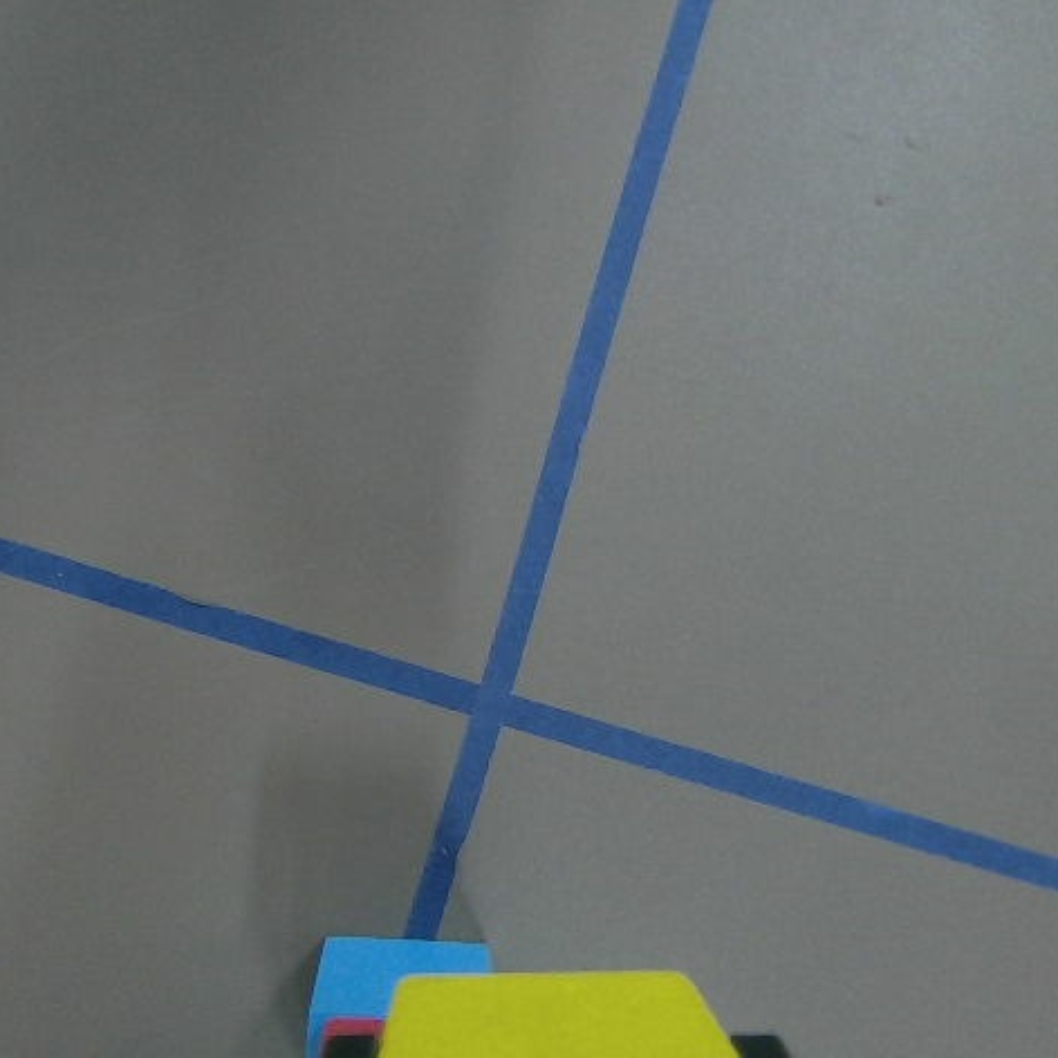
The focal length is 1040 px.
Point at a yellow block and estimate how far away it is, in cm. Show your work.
Location: (512, 1014)
Edge pixels: (391, 1014), (711, 1014)
Size in the image = 711 - 391 = 320 px
Real size ~ 4.8 cm
Distance from the camera = focal length * real size / size in the image = 1040 * 4.8 / 320 = 15.6 cm
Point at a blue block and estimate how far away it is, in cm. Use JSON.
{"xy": [357, 978], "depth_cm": 28.9}
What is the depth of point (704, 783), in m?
0.321
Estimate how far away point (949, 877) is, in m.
0.325
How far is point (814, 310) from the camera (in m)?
0.324
